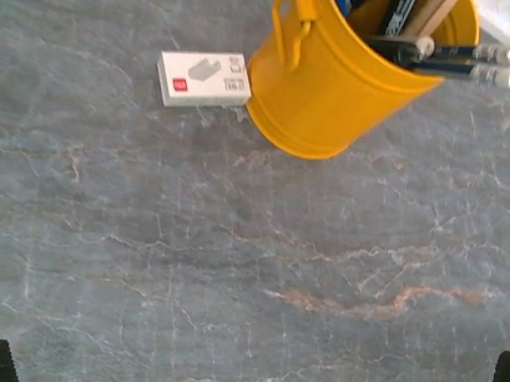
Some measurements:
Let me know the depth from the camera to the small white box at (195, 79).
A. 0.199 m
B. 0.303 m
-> B
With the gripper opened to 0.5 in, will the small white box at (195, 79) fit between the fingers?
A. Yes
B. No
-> B
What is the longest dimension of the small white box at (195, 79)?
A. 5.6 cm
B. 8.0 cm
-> A
